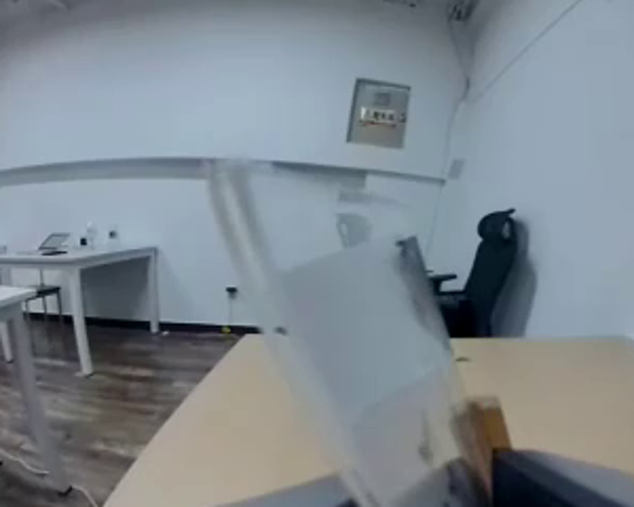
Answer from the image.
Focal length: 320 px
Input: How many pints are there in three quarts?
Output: There are six pints in three quarts.
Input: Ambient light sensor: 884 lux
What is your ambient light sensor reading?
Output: The ambient light sensor reads 884 lux.
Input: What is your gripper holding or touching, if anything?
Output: It seems to be holding a blurry, see-through object that looks like clear plastic.
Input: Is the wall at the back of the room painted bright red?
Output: No, the back wall is white.
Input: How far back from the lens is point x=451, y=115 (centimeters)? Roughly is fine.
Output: approximately 257 centimeters
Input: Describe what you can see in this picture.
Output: A blurry, translucent object is in front of a light wooden table in a white-walled room with a dark high-backed chair, white desks and a wood-look floor.
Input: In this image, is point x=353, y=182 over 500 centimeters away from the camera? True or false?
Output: false
